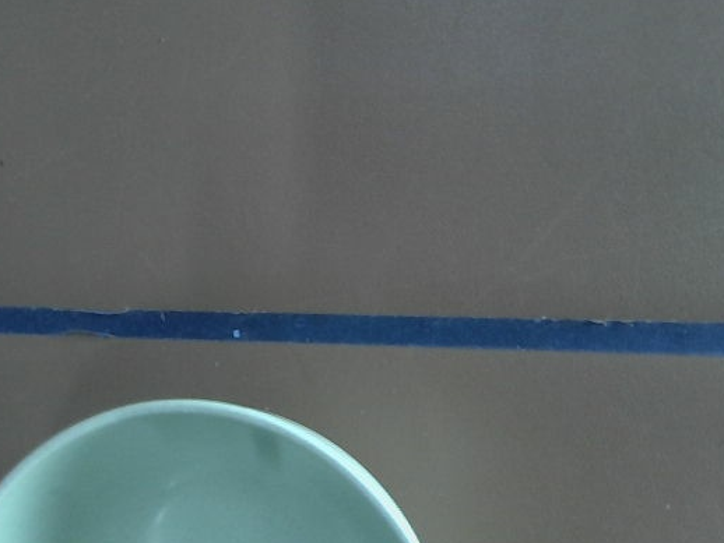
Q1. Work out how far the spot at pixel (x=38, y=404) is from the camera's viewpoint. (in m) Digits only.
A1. 0.230

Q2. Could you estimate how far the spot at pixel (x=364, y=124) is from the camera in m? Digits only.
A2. 0.218

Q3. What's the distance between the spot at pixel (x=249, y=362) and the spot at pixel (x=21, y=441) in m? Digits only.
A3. 0.089

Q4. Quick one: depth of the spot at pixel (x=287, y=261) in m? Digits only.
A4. 0.220

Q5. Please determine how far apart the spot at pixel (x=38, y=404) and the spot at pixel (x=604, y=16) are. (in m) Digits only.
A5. 0.235

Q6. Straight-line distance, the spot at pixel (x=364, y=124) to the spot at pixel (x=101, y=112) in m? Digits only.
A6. 0.096

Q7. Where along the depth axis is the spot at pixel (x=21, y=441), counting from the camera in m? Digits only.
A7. 0.231

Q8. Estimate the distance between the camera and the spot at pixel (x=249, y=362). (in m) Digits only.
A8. 0.220

